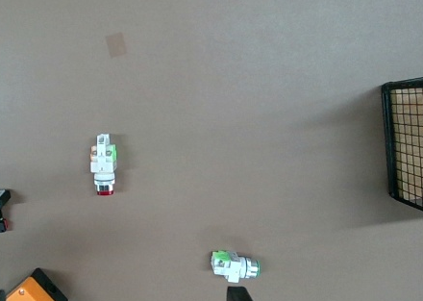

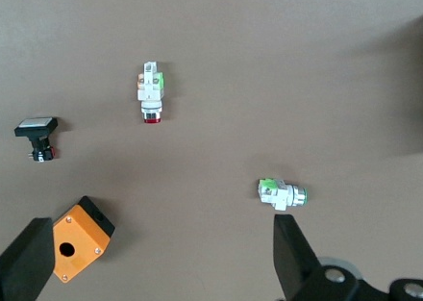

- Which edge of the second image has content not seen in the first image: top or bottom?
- bottom
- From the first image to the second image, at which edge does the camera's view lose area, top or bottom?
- top
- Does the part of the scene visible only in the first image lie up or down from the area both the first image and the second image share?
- up
